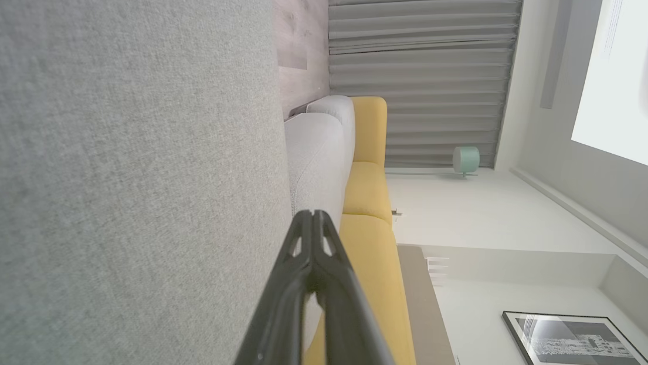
The spot at (627, 124) lies at roughly 2.09 m from the camera.
Between the spot at (328, 70) and the spot at (533, 231), the one lying at greater depth is the spot at (328, 70).
The distance from the camera to the spot at (90, 233) comes out to 0.11 m.
Looking through the camera, the spot at (592, 29) is about 2.42 m away.
From where the picture was taken, the spot at (465, 110) is about 3.39 m away.
The distance between the lens and the spot at (18, 88) is 0.09 m.
